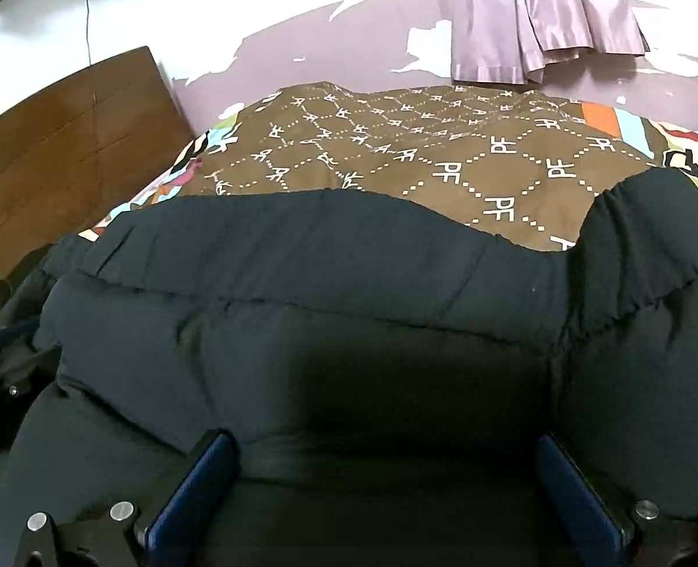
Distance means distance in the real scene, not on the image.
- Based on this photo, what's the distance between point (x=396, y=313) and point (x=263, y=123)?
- 68 centimeters.
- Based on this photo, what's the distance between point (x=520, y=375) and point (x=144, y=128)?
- 129 centimeters.
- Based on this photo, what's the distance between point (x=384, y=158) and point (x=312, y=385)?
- 34 centimeters.
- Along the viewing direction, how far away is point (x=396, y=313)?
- 13 centimeters.
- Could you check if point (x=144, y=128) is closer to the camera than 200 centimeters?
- Yes.
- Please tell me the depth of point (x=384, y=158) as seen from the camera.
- 40 centimeters.
